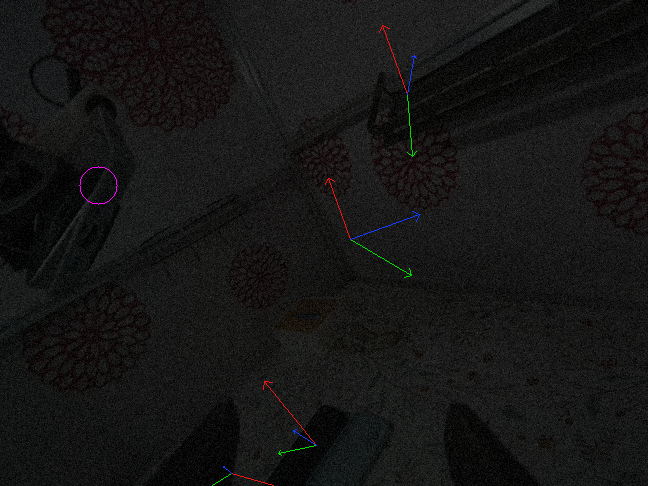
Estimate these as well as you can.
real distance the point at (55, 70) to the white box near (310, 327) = 28.1 inches
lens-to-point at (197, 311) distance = 31.3 inches
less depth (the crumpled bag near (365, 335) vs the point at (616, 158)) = The point at (616, 158)
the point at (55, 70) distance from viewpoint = 26.2 inches
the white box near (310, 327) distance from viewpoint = 28.0 inches
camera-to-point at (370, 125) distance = 20.5 inches
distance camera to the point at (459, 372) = 18.9 inches
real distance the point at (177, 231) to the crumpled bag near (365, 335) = 18.9 inches
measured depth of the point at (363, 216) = 33.0 inches
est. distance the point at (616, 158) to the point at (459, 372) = 14.0 inches
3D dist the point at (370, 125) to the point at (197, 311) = 22.9 inches
